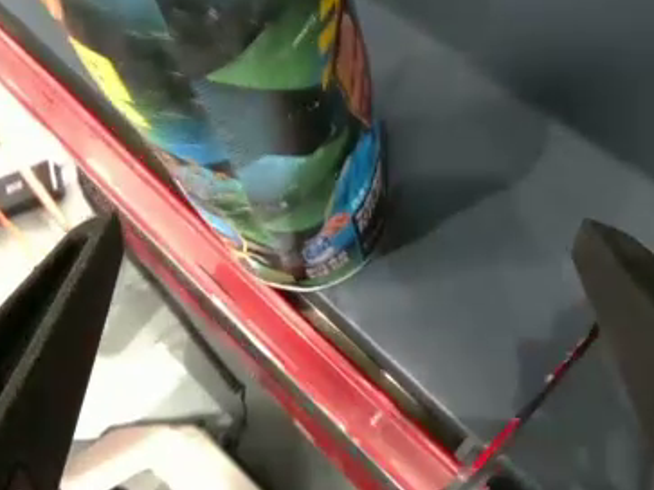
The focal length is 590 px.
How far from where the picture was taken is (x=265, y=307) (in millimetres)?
242

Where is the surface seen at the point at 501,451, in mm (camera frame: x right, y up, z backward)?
(60, -71, -204)

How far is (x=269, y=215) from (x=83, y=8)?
0.078 m

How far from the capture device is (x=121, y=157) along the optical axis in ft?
0.876

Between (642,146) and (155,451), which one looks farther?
(155,451)

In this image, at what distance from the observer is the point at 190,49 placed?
0.357 ft

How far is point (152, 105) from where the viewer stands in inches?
4.86

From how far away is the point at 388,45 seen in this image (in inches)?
10.94

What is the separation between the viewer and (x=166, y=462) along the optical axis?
966 mm

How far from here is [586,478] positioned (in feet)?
0.651

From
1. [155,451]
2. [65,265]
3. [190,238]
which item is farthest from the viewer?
[155,451]

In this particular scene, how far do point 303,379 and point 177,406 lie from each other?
87.4 centimetres

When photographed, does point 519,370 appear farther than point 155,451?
No

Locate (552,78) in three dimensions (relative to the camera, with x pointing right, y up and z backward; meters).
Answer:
(0.097, 0.072, -0.257)

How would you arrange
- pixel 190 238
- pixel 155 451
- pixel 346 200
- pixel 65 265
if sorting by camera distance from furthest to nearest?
pixel 155 451, pixel 190 238, pixel 346 200, pixel 65 265

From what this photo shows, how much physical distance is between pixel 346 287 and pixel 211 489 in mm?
827

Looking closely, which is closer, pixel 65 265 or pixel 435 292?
pixel 65 265

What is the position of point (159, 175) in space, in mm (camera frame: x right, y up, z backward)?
(-75, 31, -260)

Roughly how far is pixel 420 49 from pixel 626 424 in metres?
0.178

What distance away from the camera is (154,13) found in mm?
101

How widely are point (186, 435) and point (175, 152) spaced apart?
0.929 m

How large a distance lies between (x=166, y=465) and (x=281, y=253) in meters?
0.892

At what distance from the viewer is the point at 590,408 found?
20.7cm
